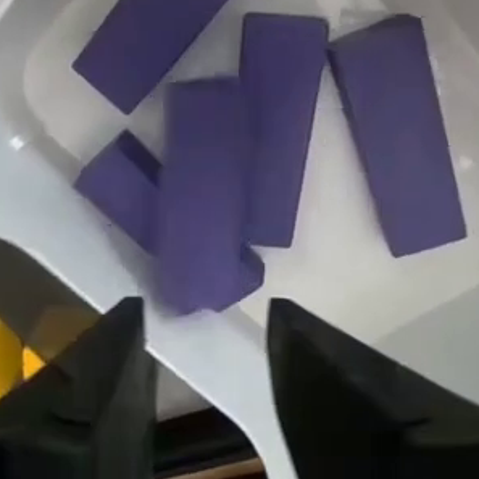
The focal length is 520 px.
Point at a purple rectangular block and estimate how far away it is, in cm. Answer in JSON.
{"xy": [283, 37], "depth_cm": 15.6}
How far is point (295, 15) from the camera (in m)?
0.16
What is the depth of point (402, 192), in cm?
17.2
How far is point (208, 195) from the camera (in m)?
0.18
